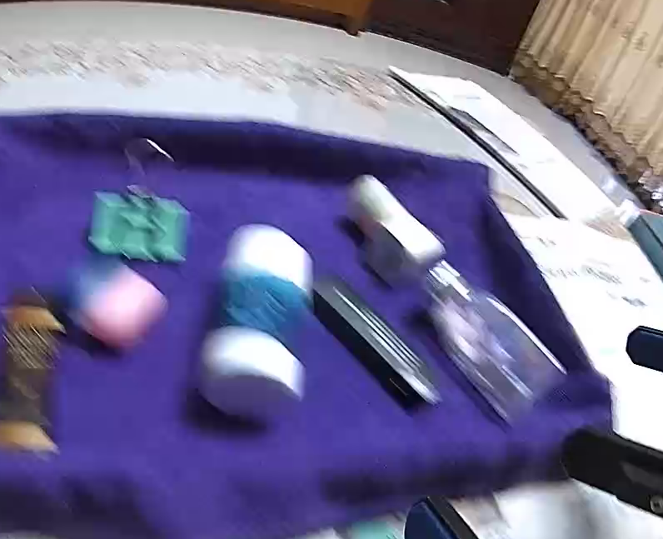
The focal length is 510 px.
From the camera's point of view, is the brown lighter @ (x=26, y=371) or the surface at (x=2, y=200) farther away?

surface at (x=2, y=200)

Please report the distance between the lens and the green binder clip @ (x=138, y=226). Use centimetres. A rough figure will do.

23

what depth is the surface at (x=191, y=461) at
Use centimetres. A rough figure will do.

14

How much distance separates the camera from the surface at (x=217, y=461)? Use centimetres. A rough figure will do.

14

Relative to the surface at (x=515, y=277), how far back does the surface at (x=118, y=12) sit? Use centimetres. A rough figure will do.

128

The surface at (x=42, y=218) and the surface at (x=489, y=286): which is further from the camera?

surface at (x=489, y=286)

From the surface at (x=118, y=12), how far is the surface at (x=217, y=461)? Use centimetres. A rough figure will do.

190

